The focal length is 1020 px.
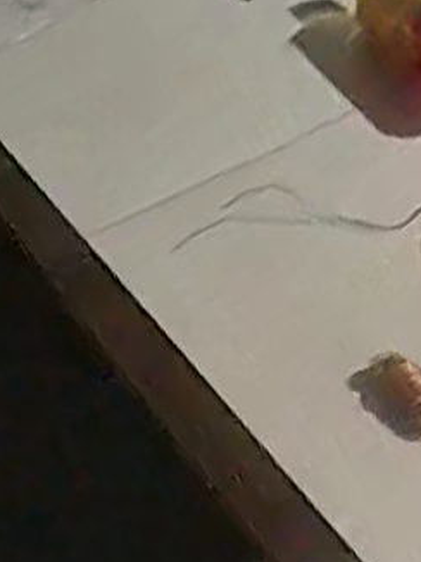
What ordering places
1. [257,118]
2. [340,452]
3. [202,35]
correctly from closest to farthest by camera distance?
1. [340,452]
2. [257,118]
3. [202,35]

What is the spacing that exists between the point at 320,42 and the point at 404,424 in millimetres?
378

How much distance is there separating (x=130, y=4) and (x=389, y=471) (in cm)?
48.1

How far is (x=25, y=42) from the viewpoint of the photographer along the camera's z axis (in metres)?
0.89

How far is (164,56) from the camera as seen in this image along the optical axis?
0.84 m

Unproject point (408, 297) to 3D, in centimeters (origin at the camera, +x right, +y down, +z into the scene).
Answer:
(13.0, 1.0, 67.1)

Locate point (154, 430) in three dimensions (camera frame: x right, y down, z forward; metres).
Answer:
(-0.037, 0.098, 0.672)

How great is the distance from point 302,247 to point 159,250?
0.324 feet

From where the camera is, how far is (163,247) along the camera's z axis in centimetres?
72.2

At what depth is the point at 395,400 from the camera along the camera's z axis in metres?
0.62

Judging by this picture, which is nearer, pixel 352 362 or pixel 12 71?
pixel 352 362

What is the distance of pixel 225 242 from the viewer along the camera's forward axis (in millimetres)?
718

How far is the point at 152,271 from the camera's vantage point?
2.337ft

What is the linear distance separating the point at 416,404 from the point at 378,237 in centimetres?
14.1

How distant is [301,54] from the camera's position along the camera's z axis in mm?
860

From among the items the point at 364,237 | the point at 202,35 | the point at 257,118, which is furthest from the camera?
the point at 202,35

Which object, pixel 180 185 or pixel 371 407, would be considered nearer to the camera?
pixel 371 407

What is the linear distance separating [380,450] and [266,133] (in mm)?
275

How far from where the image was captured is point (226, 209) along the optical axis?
72.9 centimetres

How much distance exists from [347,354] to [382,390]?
1.48 inches

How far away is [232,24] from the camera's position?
88.5 centimetres

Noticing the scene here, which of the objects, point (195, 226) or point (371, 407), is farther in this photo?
point (195, 226)

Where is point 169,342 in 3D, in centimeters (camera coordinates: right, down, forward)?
(-2.7, 4.1, 69.1)
